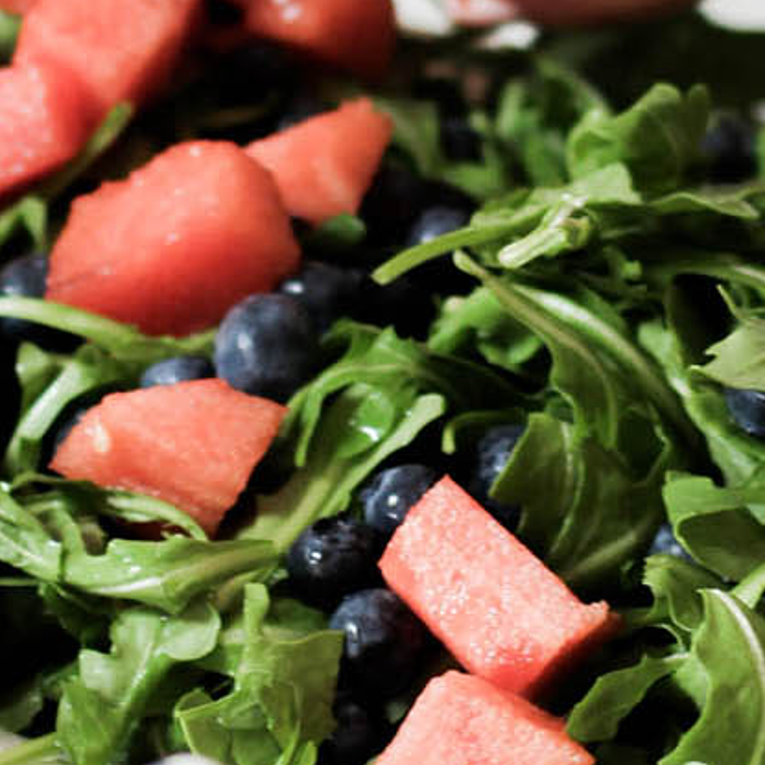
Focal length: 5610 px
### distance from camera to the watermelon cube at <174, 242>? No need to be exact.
89 cm

